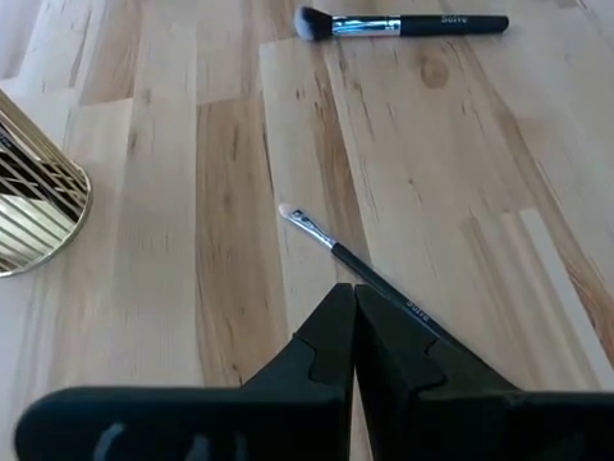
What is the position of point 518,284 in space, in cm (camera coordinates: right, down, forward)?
(9.6, 2.5, 18.4)

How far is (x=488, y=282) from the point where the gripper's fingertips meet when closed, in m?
0.10

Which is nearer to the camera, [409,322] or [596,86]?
[409,322]

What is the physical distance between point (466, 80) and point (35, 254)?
0.27 metres

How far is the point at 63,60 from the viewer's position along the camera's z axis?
31.2 cm

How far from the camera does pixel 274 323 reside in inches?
7.50

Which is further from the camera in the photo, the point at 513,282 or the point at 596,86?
the point at 596,86

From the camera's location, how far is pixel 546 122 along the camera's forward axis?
0.23 meters

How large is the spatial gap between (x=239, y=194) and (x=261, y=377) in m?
0.18

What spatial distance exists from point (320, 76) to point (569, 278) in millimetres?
185

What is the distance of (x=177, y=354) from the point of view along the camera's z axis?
0.622 feet

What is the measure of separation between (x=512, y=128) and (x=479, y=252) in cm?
8.3

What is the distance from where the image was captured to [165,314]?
0.655ft

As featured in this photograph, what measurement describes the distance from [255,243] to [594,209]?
0.554 ft

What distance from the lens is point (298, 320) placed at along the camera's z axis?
0.622ft

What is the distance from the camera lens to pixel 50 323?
0.674 feet

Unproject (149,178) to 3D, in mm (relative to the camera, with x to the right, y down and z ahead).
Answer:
(-92, -30, 244)

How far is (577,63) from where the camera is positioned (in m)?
0.25

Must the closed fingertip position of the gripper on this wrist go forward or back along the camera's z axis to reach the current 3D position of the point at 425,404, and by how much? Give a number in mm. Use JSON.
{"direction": "back", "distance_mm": 52}

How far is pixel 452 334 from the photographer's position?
177 mm

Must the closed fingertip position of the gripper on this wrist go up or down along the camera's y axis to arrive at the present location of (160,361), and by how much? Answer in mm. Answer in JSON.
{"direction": "down", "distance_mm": 39}

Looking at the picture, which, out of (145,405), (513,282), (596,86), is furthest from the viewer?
(596,86)

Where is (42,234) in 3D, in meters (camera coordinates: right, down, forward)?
(-0.140, 0.002, 0.224)

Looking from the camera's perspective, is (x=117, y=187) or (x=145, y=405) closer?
(x=145, y=405)

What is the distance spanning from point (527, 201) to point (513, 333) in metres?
0.07

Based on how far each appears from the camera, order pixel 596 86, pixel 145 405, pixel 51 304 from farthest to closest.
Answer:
pixel 596 86
pixel 51 304
pixel 145 405

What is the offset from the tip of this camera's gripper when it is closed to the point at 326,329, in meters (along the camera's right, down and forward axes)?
(-0.010, -0.002, -0.032)
